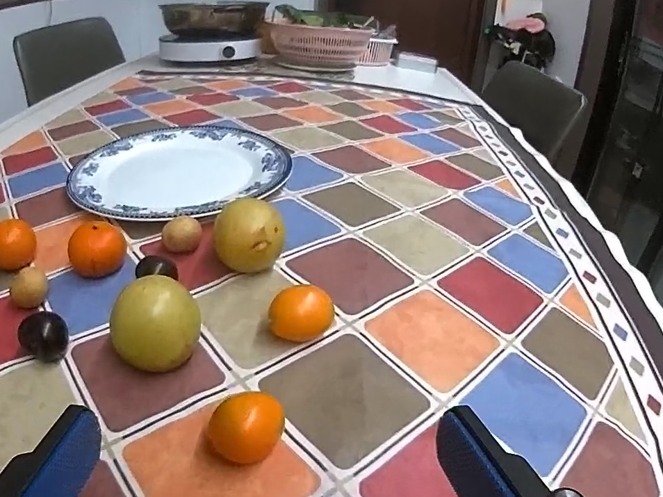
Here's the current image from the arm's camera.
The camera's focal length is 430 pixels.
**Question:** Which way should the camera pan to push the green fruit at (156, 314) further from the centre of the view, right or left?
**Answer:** right

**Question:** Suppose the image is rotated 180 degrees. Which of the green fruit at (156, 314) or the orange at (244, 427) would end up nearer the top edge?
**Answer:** the orange

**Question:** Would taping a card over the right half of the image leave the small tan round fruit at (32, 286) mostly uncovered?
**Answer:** yes

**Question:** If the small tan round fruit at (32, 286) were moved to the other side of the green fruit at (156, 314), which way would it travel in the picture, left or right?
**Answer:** right

